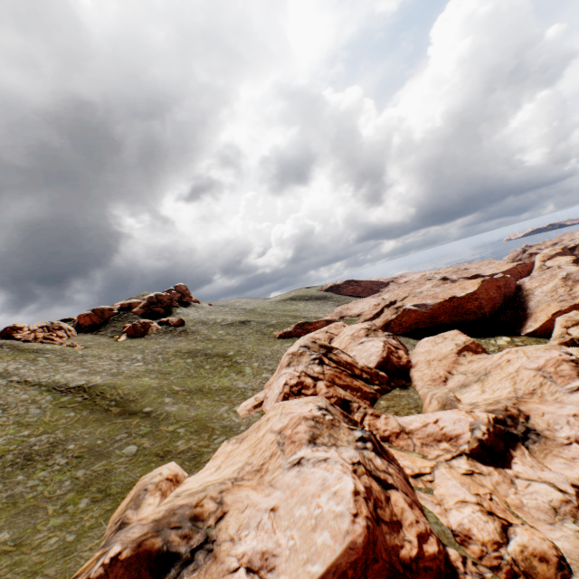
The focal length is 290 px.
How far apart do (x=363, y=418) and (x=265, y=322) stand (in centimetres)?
4631

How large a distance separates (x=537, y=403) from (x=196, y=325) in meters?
62.4

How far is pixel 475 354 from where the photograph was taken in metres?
43.3

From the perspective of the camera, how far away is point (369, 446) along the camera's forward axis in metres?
19.9

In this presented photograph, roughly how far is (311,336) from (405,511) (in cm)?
3853

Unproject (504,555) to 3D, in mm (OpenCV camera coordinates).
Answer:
(12072, 14919, 16266)

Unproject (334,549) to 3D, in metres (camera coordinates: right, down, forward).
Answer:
(2.01, 11.69, 13.02)

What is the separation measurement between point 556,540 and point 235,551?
62.8 feet

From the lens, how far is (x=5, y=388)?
113 ft

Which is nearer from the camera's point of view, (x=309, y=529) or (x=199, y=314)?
(x=309, y=529)

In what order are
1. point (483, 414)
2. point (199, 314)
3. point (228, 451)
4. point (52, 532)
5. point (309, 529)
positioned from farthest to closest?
point (199, 314)
point (483, 414)
point (228, 451)
point (52, 532)
point (309, 529)

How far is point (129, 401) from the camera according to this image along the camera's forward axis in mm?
34094

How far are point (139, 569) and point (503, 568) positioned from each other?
1932cm

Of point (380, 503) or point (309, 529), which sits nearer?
point (309, 529)

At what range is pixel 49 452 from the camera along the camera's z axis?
25.6m

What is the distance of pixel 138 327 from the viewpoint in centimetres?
6488

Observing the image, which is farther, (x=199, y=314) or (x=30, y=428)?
(x=199, y=314)

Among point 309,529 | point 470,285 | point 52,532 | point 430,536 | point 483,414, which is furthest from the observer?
point 470,285

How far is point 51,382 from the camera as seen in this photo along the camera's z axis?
36625mm

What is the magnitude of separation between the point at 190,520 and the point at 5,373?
38075 mm

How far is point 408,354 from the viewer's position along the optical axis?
47500mm

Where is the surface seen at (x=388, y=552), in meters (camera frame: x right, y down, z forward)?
(4.70, 12.48, 13.74)

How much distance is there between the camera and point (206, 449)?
88.4ft
